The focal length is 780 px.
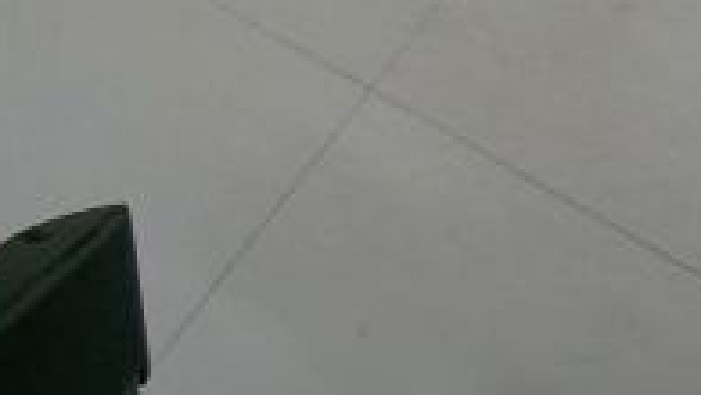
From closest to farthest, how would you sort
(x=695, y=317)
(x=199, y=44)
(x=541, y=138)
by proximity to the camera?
1. (x=695, y=317)
2. (x=541, y=138)
3. (x=199, y=44)

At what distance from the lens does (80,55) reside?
215 millimetres

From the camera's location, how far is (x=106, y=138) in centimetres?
20.4

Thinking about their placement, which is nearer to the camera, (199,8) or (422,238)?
(422,238)

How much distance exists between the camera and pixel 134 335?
92 millimetres

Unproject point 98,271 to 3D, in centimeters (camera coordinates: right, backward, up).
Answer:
(-2.6, -8.5, -0.8)

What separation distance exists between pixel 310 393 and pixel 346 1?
0.101m

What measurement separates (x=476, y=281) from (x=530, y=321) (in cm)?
1.5

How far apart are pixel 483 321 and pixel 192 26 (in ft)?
0.359

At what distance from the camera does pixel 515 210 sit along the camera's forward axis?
6.95 inches

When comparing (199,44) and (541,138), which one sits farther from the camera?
(199,44)

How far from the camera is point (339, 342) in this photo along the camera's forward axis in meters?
0.173

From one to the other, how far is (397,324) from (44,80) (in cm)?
11.4

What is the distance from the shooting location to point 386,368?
6.63 inches

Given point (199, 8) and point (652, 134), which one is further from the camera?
point (199, 8)

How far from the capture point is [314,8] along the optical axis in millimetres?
208

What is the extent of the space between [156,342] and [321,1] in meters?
0.095

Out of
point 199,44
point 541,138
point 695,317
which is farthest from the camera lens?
point 199,44

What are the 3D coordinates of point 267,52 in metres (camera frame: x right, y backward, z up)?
(-0.020, -0.205, 0.037)

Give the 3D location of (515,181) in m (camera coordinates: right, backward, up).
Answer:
(0.039, -0.179, 0.004)

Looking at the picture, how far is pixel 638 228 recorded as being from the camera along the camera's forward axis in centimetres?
17.0

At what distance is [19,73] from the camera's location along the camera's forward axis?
21.6 cm

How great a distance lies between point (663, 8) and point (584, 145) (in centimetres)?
4.4
